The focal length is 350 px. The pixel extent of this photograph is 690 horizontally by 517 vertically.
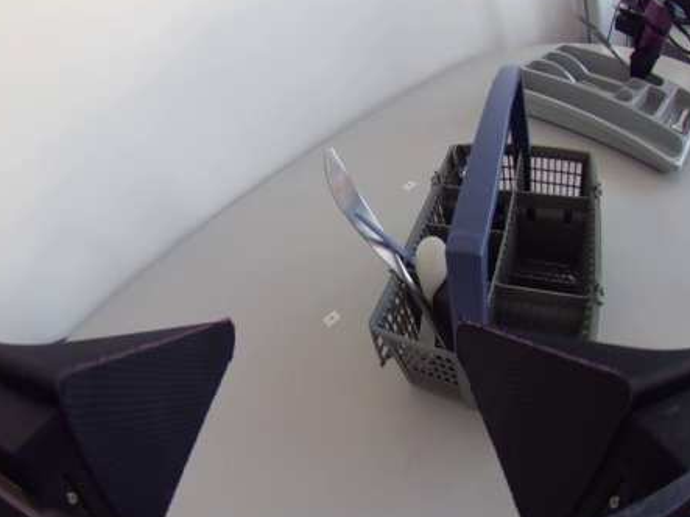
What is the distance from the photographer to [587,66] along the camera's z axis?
54.0cm

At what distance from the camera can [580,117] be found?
415mm

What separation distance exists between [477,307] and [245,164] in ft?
1.954

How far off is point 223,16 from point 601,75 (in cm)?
76.1

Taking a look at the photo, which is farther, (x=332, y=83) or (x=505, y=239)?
(x=332, y=83)

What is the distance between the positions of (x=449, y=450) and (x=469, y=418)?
0.113 feet

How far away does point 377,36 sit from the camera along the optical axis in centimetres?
64.2

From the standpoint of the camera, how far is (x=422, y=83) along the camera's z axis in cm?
74.4

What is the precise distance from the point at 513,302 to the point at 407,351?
0.279ft

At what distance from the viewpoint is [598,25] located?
1.990 ft

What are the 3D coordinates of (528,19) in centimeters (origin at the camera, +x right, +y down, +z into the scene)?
(58.3, -74.0, 80.9)

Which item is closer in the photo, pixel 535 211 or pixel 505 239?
pixel 505 239

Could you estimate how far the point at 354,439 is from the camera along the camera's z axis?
30.1cm

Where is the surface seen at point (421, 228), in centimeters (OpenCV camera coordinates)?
(6.4, -2.5, 28.9)

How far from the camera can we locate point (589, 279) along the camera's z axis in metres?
0.203

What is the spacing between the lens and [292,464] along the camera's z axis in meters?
0.302

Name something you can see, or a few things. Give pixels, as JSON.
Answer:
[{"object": "basket", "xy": [514, 265]}]

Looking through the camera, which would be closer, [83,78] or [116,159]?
[83,78]
